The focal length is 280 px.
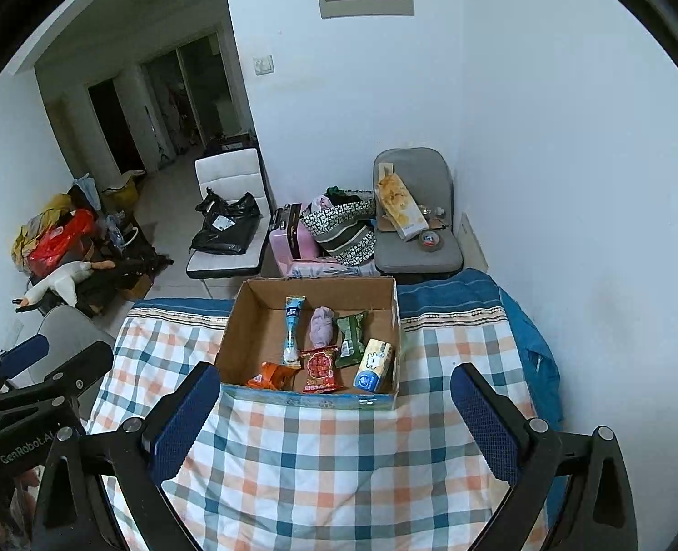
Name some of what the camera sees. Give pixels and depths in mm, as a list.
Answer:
- yellow tissue pack [373, 364]: 474 mm

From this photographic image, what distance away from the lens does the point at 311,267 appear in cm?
133.2

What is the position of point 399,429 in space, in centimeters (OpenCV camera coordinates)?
(11.4, 28.6, 45.8)

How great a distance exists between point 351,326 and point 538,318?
0.479 m

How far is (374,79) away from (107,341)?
1.574 metres

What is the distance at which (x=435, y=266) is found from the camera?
1173 millimetres

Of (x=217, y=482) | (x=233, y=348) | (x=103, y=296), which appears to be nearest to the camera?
(x=217, y=482)

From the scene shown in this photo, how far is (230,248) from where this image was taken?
1314 mm

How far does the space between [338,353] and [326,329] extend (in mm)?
56

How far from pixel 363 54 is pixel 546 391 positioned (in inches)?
51.45

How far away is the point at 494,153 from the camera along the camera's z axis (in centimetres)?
77.4

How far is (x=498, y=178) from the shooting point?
775mm

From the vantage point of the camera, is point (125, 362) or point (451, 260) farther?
point (451, 260)

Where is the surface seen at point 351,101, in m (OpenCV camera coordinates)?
(0.057, -0.778, 1.083)

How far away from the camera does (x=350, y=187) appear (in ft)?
4.647

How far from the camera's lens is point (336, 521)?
13.74 inches

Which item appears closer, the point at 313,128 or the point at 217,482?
the point at 217,482

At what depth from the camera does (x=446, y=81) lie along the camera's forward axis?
93.8 cm
